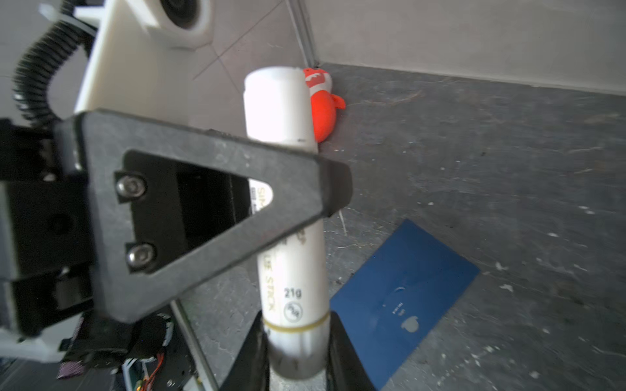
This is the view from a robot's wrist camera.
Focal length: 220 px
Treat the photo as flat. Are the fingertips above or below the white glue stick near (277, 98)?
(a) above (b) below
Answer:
(b)
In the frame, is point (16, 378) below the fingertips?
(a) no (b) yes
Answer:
(b)
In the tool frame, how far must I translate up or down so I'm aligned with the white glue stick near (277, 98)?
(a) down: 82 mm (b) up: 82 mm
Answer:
(b)
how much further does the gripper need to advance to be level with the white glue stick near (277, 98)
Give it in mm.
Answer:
11 mm
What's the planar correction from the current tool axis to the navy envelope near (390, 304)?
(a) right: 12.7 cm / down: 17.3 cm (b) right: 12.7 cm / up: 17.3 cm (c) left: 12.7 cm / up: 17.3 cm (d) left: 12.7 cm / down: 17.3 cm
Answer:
(a)
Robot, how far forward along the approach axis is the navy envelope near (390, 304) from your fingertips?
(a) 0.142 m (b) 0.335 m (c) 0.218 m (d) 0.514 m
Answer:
(a)
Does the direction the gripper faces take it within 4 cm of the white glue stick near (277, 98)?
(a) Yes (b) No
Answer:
(b)
